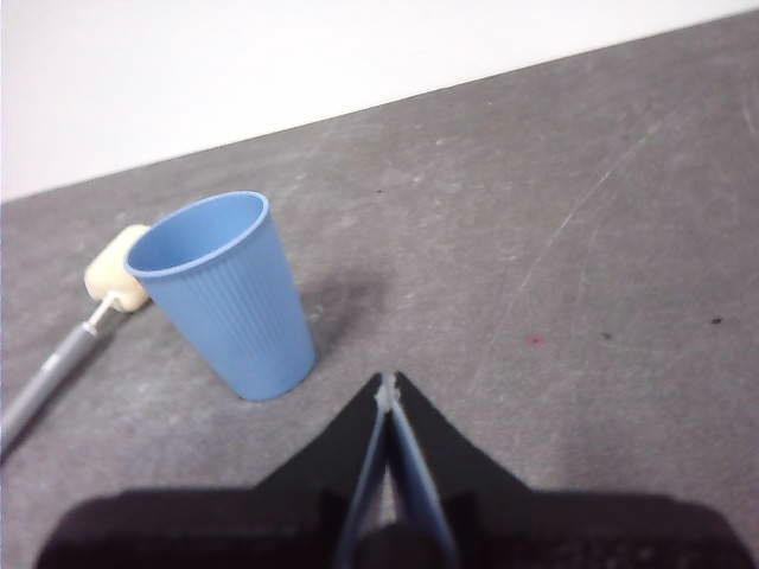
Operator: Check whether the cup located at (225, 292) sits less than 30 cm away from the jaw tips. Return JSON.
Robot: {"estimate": true}
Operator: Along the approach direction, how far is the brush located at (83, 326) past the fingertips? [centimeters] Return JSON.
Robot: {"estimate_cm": 26.6}
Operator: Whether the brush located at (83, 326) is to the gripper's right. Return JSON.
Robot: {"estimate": false}
